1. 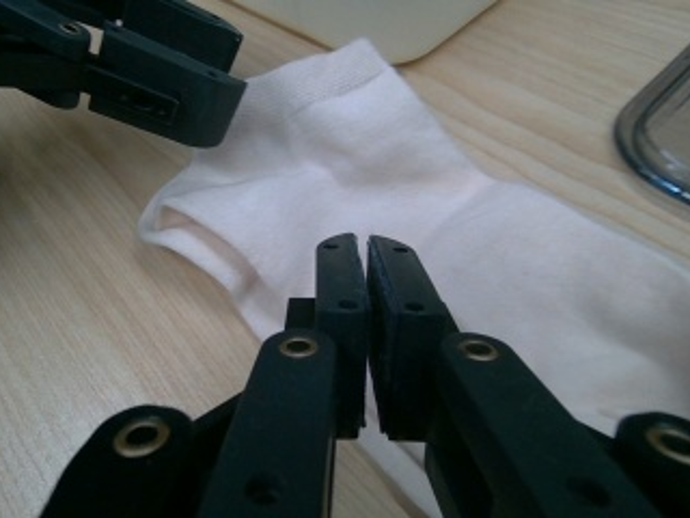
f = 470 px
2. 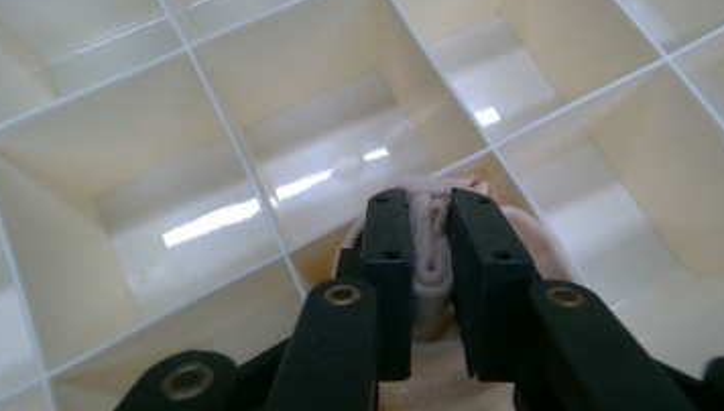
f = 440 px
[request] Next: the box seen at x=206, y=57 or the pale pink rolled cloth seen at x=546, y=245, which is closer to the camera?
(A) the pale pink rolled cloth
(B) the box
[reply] A
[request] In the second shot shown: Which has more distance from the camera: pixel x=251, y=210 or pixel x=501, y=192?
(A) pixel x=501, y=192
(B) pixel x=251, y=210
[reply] B
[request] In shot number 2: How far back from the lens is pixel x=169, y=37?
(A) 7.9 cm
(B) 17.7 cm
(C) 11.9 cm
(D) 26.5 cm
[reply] B
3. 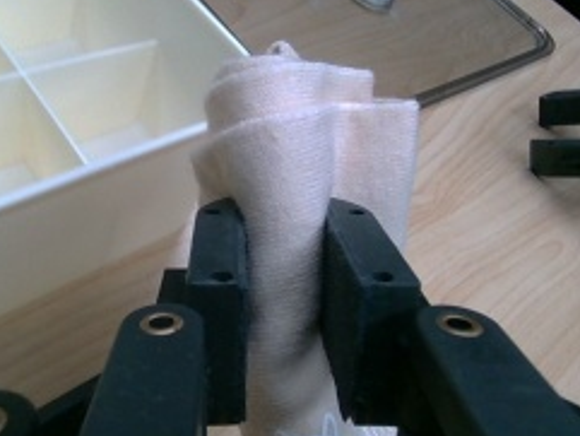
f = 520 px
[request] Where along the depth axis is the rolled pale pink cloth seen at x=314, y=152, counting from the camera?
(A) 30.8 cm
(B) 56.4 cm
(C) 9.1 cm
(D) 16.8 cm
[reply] C
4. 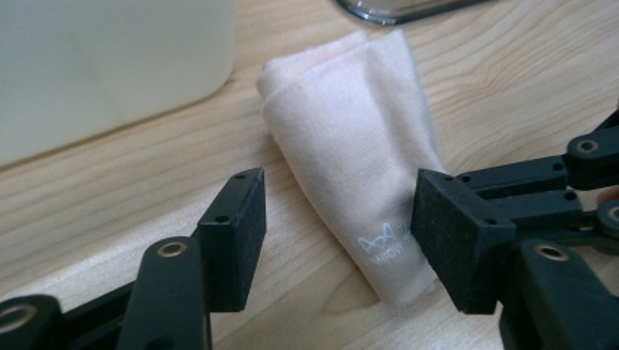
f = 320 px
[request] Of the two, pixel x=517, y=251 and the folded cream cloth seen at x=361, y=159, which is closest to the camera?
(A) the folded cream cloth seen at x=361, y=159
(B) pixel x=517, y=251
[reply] B
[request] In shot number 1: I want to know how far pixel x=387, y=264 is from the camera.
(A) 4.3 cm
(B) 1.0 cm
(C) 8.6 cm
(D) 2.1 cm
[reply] C
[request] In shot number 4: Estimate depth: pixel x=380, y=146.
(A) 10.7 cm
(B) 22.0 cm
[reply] A
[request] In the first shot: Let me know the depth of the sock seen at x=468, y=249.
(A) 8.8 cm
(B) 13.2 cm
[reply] B
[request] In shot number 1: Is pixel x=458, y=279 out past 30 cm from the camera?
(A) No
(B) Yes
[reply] A
